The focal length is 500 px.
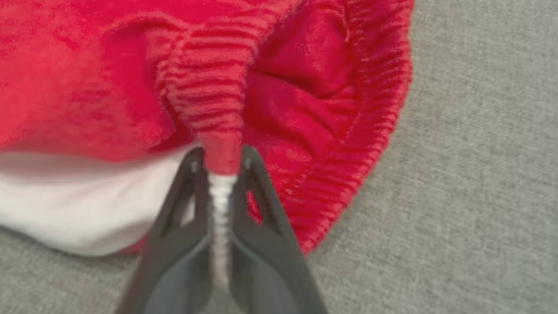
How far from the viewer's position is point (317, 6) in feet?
0.427

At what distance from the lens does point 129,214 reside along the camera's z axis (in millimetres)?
105

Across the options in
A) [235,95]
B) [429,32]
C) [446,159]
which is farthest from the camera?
[429,32]

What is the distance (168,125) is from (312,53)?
0.044m

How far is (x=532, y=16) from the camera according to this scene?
0.184 m

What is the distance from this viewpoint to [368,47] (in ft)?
0.425

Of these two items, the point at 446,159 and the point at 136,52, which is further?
the point at 446,159

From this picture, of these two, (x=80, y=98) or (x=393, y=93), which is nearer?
(x=80, y=98)

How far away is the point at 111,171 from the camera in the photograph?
108 mm

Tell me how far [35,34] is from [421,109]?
0.347 feet

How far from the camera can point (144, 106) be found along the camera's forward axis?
102 millimetres

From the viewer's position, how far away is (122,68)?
99 mm

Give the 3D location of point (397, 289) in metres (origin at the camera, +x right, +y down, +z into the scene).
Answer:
(0.026, 0.029, 0.120)

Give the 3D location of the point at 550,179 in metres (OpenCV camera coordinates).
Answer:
(0.071, 0.005, 0.144)

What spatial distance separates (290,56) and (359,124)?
0.024 m

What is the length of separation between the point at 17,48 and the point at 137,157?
37 mm

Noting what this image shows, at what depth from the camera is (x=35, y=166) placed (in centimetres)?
11.0

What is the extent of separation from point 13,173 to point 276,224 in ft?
0.218

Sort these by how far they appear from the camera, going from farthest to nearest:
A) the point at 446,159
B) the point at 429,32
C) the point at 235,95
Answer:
1. the point at 429,32
2. the point at 446,159
3. the point at 235,95

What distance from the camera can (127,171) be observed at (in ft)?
0.354

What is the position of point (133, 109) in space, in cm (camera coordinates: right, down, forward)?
(-3.0, -1.0, 10.2)

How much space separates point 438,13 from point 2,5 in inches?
5.40

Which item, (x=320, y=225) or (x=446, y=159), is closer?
(x=320, y=225)
